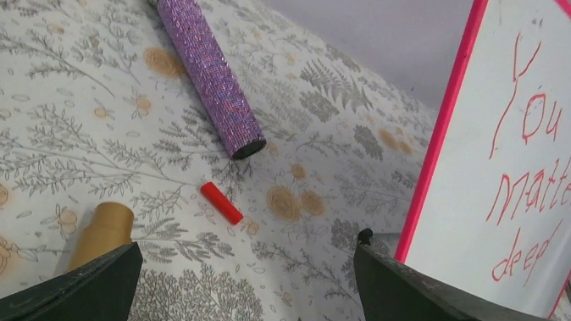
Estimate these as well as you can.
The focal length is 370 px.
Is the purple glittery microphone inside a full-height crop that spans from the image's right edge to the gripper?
No

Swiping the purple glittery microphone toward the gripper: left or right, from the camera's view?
Right

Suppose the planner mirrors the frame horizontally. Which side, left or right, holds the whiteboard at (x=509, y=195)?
Left

